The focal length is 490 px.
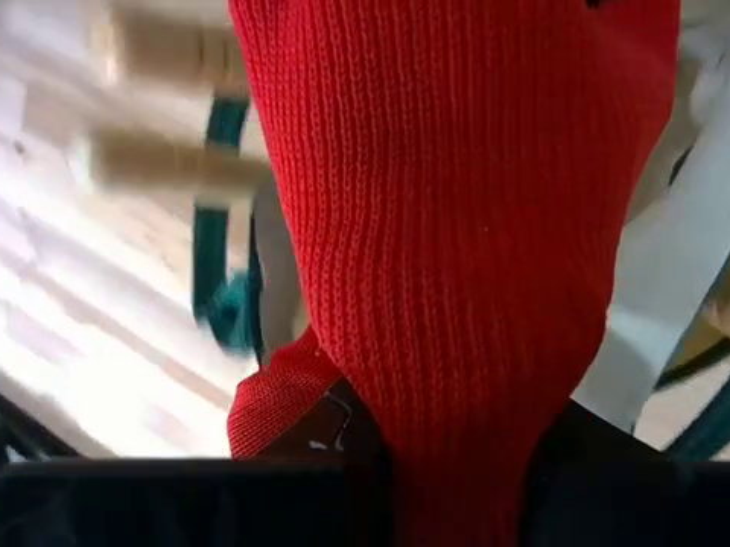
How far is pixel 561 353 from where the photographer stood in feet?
0.235

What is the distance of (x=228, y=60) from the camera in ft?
0.410

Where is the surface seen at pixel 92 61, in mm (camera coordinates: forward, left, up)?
(350, 188, 146)

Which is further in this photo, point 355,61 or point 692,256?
point 692,256

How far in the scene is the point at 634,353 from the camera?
132mm

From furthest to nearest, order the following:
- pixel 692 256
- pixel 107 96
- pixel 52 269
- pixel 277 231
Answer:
1. pixel 52 269
2. pixel 107 96
3. pixel 277 231
4. pixel 692 256

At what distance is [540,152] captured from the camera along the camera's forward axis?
0.071m

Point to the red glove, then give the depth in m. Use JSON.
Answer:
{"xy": [453, 228], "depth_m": 0.072}

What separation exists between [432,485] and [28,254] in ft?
1.485

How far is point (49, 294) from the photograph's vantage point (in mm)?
417

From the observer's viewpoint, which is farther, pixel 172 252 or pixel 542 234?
pixel 172 252

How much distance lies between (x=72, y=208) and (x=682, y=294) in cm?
40.6

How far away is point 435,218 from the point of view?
7.2 cm

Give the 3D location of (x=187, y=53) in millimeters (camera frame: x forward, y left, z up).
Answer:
(115, 40, 50)

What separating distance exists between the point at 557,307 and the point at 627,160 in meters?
0.026

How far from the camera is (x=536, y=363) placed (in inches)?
2.78

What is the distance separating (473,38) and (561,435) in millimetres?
56

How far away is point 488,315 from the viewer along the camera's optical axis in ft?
0.234
